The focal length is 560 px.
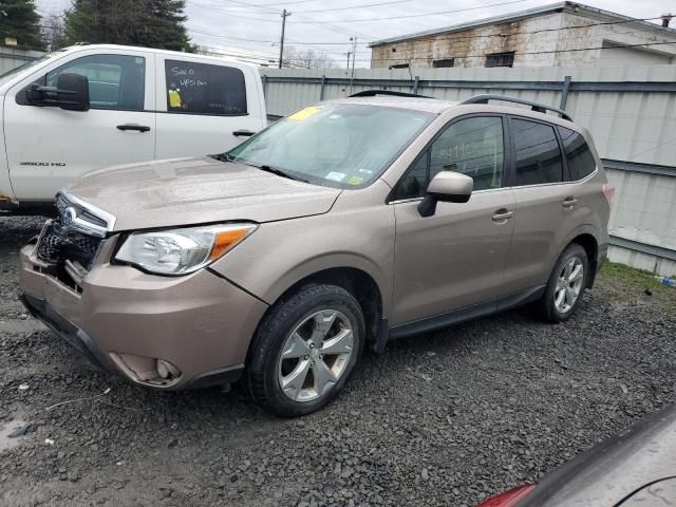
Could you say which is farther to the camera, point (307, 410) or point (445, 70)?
point (445, 70)

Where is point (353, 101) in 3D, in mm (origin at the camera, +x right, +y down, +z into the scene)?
(111, -1103, 4070)

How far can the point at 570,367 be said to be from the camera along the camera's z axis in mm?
4113

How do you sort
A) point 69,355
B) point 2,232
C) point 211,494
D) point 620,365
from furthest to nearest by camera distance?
point 2,232, point 620,365, point 69,355, point 211,494

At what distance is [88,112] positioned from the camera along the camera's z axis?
5.27 metres

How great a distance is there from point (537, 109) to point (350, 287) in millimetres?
2569

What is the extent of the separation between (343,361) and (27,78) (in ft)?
13.1

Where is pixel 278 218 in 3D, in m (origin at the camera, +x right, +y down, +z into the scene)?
(-0.29, -0.17, 2.77)

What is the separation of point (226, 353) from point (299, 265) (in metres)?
0.55

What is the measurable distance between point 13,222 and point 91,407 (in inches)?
175

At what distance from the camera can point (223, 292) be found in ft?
8.36

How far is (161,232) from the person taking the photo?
8.39 feet

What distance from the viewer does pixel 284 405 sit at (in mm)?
2924

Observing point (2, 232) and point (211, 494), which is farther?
point (2, 232)

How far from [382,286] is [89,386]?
175 centimetres

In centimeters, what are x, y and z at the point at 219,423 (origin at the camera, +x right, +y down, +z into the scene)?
(-63, 89, 295)

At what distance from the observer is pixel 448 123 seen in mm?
3586

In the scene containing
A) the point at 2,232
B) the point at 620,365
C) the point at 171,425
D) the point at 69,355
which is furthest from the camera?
the point at 2,232

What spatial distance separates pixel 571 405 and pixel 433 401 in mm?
926

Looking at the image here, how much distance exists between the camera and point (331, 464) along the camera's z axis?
2709 millimetres

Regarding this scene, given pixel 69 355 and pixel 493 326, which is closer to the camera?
pixel 69 355

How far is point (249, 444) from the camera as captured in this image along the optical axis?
280cm

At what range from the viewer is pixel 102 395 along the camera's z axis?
121 inches
